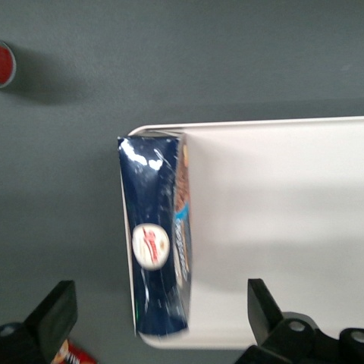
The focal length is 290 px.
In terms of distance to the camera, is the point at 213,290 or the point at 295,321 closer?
the point at 295,321

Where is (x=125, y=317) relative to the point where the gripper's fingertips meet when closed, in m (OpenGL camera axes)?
(-0.060, -0.118, -0.209)

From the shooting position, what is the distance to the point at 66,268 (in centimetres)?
36.2

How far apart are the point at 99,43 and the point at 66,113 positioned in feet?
0.275

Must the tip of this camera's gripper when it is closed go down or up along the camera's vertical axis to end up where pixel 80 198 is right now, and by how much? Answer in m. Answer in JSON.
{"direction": "up", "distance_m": 0.035}

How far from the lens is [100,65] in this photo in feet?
1.043

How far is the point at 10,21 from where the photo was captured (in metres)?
0.314

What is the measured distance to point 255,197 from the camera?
32.4 cm

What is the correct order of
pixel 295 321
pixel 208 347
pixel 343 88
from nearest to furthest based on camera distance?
pixel 295 321
pixel 343 88
pixel 208 347

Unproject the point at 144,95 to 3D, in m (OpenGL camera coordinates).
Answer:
(-0.041, 0.094, -0.320)

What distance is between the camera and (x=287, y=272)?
0.342 m

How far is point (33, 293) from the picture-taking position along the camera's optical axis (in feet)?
1.219

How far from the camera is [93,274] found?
361 millimetres

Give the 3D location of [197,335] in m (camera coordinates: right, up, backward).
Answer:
(0.019, -0.192, -0.364)

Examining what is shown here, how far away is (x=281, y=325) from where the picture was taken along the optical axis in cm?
10.3

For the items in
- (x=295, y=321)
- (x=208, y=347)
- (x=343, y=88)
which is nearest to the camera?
(x=295, y=321)

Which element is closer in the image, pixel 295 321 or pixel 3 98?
pixel 295 321

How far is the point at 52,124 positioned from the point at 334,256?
355 millimetres

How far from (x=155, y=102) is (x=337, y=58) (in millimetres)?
194

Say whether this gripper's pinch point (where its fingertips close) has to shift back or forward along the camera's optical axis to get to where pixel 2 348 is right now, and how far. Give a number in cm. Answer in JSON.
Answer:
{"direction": "back", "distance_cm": 7.0}

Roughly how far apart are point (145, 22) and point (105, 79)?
0.073 meters

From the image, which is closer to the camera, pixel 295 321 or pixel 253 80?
pixel 295 321

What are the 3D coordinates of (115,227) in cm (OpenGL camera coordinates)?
(-7.9, -5.4, -34.8)

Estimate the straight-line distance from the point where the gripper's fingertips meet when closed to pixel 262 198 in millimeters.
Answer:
194

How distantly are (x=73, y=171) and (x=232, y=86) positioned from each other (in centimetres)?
20.2

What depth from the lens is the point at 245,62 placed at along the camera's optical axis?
30.9 centimetres
